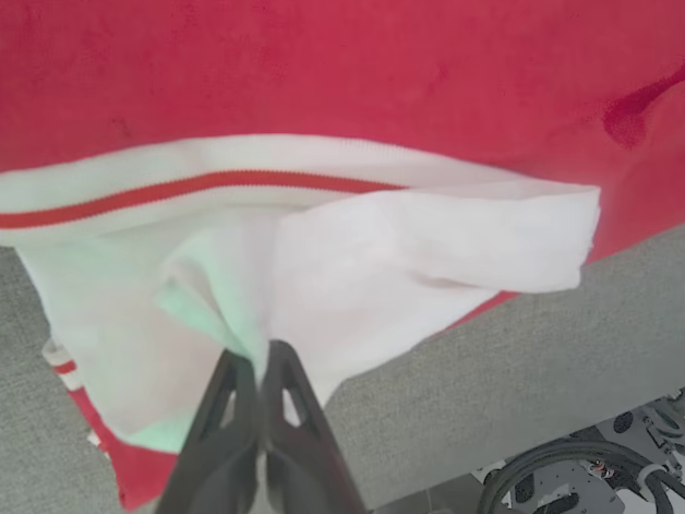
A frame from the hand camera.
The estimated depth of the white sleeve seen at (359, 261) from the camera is 157 mm.
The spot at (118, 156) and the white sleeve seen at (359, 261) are 72 mm apart.
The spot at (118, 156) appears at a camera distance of 134 mm.
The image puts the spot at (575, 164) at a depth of 201 mm.
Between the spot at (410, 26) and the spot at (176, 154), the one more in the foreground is the spot at (176, 154).
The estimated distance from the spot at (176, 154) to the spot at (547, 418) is 206 mm.
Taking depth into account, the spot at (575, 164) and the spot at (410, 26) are 79 mm apart.
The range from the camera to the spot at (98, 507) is 187 mm.
